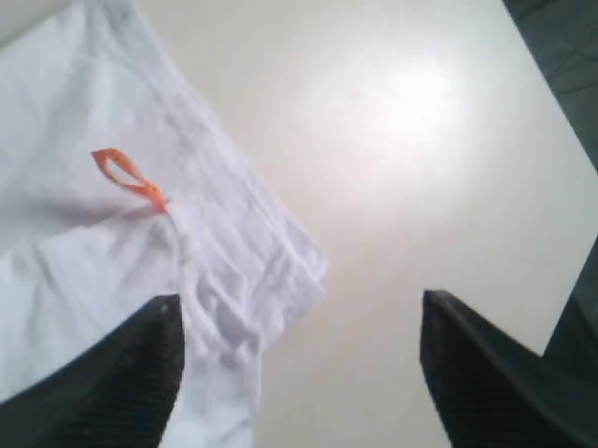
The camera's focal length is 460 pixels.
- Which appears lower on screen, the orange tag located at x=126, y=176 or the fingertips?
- the fingertips
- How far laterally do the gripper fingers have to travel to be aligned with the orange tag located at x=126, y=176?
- 10.9 centimeters to the left
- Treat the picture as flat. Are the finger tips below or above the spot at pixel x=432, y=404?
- above
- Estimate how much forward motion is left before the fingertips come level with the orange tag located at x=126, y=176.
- 17.6 centimeters
